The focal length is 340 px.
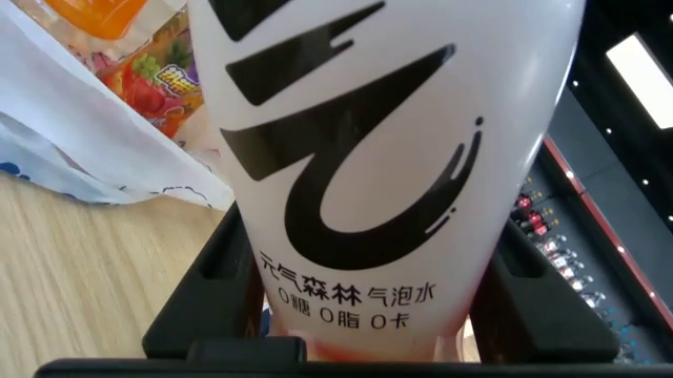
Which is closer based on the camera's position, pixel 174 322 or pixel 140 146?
pixel 174 322

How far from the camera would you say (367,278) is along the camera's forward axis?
0.219 feet

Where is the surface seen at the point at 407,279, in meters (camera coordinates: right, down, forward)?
(0.014, 0.018, 0.067)

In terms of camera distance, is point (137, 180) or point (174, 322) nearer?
point (174, 322)

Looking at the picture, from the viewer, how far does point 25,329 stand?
0.15 metres

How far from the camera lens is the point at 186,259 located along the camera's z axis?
0.819 feet

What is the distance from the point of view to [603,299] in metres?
1.76

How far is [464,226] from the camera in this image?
0.06 metres

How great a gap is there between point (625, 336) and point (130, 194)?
2322 mm

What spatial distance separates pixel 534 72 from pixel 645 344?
93.49 inches

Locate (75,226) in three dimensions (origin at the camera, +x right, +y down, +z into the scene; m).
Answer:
(-0.145, 0.022, 0.191)

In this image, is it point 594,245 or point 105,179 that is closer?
point 105,179

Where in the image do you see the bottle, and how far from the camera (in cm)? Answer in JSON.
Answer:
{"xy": [389, 180], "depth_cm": 5.5}

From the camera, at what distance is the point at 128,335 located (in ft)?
0.61

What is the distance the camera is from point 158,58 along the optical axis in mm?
222

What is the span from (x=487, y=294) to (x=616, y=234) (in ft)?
7.30

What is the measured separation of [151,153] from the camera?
21.2 cm

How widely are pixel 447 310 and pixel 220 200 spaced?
215 millimetres
